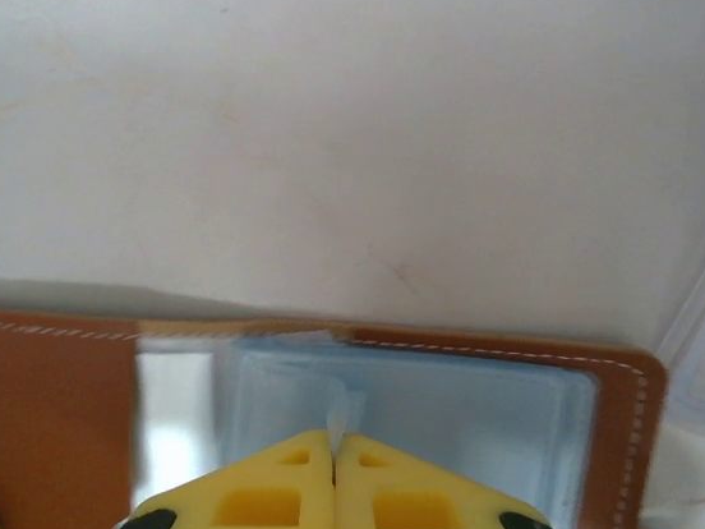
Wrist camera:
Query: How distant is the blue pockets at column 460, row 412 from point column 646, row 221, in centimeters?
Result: 5.0 cm
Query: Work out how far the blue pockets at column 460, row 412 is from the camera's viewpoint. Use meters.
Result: 0.100 m
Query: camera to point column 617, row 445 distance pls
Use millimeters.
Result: 99 mm
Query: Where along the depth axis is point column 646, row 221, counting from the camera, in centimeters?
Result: 9.5 cm
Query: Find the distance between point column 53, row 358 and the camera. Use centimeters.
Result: 10.4 cm
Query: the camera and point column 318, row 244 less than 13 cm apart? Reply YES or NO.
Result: YES
